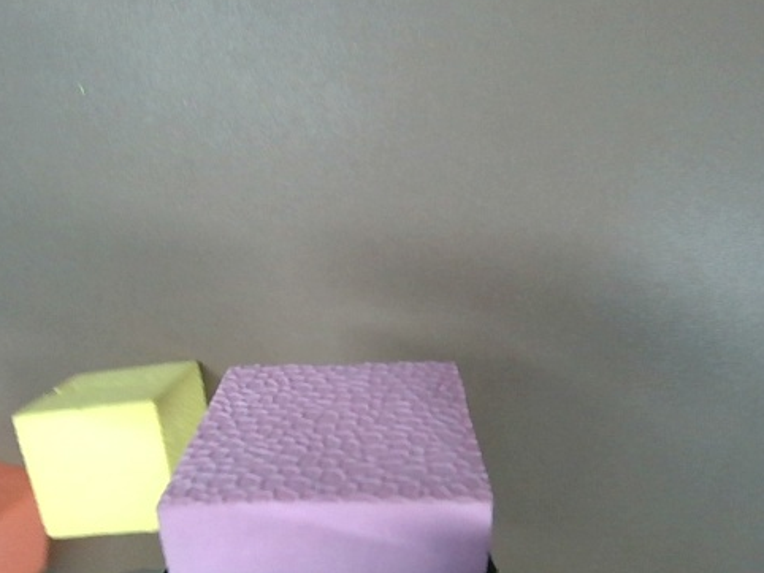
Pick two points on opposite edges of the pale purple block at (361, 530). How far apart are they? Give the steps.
True size ≈ 5.7 cm
Edges: (161, 532), (489, 529)
Apparent size = sqrt((489 - 161)^2 + (532 - 529)^2) = 328 px
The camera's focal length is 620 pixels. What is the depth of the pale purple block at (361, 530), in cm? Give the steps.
Depth = focal length * true size / apparent size = 620 * 5.7 / 328 = 10.8 cm
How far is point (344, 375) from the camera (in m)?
0.150
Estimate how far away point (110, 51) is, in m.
0.274
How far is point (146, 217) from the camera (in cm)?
29.2
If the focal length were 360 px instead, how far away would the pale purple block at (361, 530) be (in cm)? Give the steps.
Depth = focal length * true size / apparent size = 360 * 5.7 / 328 = 6.3 cm
